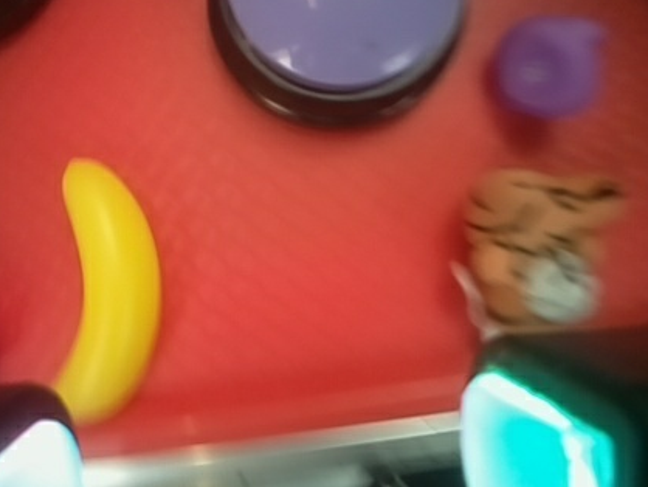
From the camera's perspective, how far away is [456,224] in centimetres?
18.6

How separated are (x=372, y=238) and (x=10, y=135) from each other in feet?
0.454

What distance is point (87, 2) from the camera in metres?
0.176

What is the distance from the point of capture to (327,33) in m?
0.147

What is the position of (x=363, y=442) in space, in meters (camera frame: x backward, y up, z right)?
(-0.181, -0.070, 0.014)

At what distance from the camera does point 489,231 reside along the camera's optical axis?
161mm

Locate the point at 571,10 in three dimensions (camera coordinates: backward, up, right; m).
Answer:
(-0.185, 0.084, 0.090)

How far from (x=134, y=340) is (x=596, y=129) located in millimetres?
178

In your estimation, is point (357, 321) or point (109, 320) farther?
point (357, 321)

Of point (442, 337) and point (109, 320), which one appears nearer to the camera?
point (109, 320)

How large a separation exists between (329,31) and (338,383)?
4.58 inches

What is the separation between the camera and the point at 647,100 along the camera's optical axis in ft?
0.617

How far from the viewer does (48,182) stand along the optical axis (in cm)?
17.7

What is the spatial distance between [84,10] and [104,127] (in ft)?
0.146

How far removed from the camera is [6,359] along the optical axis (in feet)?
0.585

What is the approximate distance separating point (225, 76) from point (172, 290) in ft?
0.260

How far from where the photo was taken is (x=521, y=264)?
6.27 inches

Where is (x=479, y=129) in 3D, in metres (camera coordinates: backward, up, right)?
(-0.185, 0.041, 0.056)

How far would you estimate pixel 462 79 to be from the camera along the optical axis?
184 mm

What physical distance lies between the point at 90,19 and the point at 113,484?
169 millimetres
